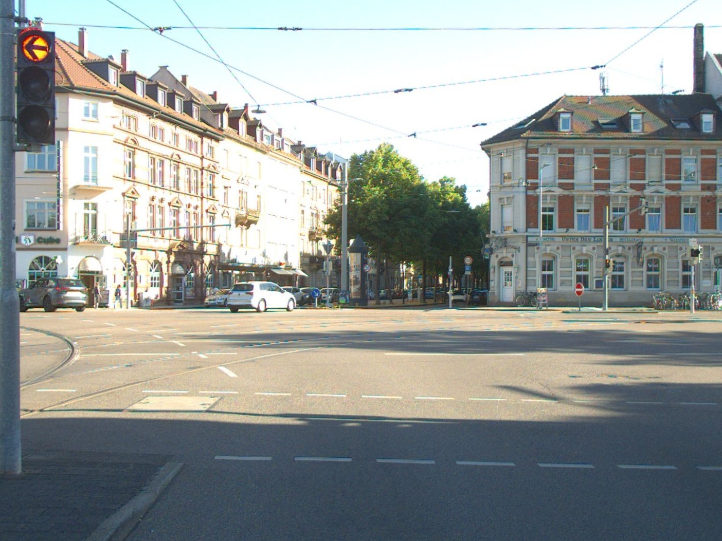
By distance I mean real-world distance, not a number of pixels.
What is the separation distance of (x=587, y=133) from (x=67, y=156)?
36.1 meters

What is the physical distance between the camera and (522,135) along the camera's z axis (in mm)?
57393

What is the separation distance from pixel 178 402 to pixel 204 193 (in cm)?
6529

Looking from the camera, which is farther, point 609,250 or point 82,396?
point 609,250

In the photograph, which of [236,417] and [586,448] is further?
[236,417]

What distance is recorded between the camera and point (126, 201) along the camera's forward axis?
199ft

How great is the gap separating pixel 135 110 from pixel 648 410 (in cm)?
5716

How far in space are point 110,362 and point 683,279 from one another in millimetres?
56122

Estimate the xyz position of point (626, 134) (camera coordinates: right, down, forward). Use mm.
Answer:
(18458, -9044, 58167)

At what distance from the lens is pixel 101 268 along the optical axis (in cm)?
5744

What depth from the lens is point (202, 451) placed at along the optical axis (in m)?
7.17

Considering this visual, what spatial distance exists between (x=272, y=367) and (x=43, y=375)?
356 cm

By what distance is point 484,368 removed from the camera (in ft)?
47.0

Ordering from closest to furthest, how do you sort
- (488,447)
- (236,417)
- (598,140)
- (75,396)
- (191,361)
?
(488,447) → (236,417) → (75,396) → (191,361) → (598,140)

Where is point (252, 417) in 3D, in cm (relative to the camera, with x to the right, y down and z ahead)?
(-116, 150, 887)

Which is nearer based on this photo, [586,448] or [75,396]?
[586,448]

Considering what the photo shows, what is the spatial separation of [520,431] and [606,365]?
7.19 metres

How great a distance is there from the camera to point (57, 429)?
7.90 meters

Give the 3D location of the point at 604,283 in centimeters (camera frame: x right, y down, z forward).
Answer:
(1553, 82, 5315)

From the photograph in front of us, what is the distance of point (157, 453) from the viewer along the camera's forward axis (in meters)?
7.04

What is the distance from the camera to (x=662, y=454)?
753cm

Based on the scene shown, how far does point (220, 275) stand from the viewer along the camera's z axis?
76.4 metres

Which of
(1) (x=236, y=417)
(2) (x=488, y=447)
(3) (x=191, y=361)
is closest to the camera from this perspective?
(2) (x=488, y=447)
